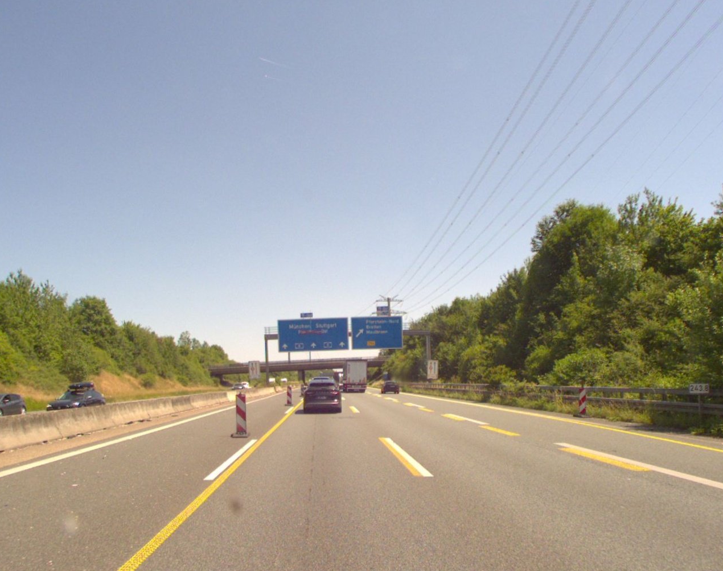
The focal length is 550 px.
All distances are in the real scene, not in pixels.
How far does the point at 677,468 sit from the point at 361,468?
521 centimetres

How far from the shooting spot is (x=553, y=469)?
358 inches

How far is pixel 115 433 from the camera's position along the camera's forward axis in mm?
15663

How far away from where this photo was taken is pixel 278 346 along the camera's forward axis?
71.1 meters

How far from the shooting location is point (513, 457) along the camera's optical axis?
10356mm

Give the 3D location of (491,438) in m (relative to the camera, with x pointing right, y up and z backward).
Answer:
(3.28, -3.91, -13.99)

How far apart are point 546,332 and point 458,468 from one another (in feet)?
112

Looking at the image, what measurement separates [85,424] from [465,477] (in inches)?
518

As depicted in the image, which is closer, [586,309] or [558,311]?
[586,309]

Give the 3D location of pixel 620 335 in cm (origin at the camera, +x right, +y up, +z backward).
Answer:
(1268, -261, -2818)

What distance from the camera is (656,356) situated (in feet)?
80.3

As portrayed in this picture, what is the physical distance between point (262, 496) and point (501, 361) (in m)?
41.2

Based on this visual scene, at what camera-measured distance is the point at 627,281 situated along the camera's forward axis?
30.9 metres

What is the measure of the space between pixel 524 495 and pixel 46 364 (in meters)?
66.3

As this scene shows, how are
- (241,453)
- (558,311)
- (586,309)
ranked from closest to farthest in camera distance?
(241,453)
(586,309)
(558,311)

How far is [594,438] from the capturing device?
14.0 meters

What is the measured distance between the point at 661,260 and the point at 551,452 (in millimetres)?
25847

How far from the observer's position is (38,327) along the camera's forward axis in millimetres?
65966

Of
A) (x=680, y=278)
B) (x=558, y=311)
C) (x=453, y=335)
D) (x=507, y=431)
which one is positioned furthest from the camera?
(x=453, y=335)

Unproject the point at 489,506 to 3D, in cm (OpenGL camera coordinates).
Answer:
(151, -260, -636)

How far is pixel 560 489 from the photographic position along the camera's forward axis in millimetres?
7363

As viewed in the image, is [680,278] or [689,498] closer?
[689,498]
